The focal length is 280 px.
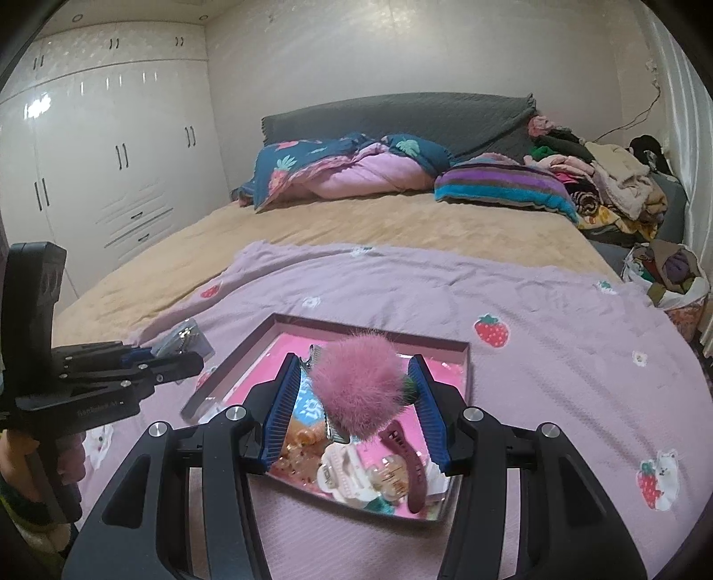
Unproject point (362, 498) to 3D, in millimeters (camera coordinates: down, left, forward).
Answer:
(175, -8, 186)

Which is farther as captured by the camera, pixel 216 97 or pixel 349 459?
pixel 216 97

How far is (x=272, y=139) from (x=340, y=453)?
2397 mm

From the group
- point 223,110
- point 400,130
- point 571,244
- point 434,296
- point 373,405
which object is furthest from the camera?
point 223,110

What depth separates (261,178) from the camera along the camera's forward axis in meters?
1.273

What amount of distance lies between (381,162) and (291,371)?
124.7 cm

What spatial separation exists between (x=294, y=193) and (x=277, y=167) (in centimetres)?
16.4

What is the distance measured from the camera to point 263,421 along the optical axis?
0.071 m

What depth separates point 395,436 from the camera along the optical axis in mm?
234

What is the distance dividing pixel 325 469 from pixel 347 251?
51.5cm

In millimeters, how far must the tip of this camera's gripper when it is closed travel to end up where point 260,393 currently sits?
55

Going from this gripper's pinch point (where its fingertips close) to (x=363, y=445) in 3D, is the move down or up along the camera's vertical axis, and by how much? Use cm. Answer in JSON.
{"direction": "down", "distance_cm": 12.4}

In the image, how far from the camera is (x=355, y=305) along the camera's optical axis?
0.475 m

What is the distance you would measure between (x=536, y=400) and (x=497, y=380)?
2.34 inches

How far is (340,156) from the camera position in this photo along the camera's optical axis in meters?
1.172

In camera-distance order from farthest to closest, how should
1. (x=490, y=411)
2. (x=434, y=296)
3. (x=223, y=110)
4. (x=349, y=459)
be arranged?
(x=223, y=110), (x=434, y=296), (x=490, y=411), (x=349, y=459)

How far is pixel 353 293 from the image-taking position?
0.506 metres

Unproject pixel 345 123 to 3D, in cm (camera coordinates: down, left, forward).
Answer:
(-127.5, 6.5, 178.6)

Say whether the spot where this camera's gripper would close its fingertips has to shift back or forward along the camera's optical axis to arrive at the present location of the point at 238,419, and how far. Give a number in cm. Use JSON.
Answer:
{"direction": "back", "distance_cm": 6.2}

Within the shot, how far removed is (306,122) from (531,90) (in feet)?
5.854

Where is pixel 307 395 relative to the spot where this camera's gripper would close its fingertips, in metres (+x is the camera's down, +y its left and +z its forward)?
(0.091, 0.060, 0.194)

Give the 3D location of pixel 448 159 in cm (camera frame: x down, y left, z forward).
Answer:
(-63.5, -45.2, 114.0)

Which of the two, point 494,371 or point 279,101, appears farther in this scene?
point 279,101

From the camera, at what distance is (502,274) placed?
0.504m

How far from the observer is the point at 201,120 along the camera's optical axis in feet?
6.712

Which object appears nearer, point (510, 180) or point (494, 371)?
point (494, 371)

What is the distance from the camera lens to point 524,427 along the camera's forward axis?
0.763 ft
